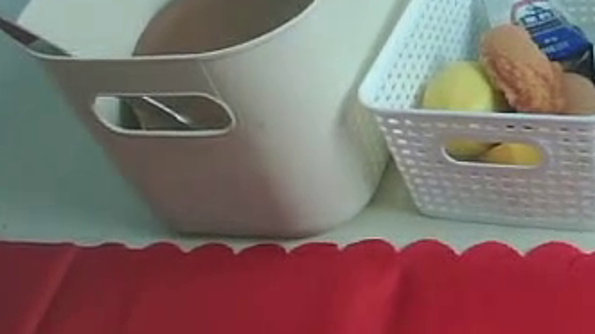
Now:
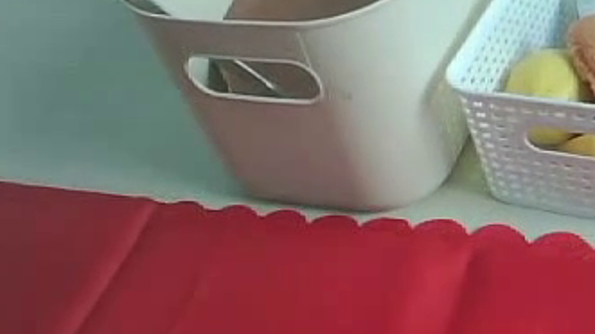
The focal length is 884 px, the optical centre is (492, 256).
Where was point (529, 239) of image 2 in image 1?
[458, 252]
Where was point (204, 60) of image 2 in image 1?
[111, 98]
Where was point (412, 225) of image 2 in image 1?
[340, 247]
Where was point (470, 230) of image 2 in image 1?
[398, 248]
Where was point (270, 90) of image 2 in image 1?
[182, 124]
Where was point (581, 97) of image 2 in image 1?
[496, 107]
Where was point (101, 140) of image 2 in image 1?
[16, 188]
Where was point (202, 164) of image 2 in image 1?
[122, 203]
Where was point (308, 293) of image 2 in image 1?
[239, 325]
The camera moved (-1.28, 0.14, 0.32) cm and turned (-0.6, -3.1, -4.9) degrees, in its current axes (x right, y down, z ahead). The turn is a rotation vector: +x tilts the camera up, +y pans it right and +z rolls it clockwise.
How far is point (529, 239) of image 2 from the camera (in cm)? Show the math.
Same point in image 1: (458, 252)
Lens distortion: small
Without the rotation = (458, 252) rotated by (0.6, 3.1, 4.9) degrees = (507, 242)
Shift in x = 507 - 529 = -22 px
Pixels from centre = 507 - 492 = 15 px
Depth = (focal length × move right - pixels from centre × move ahead) / shift = (884 × (-1.28) - 15 × 0.32) / (-22) = (-1131.52 - 4.8) / (-22) = -1136.32 / (-22) = 51.7 cm
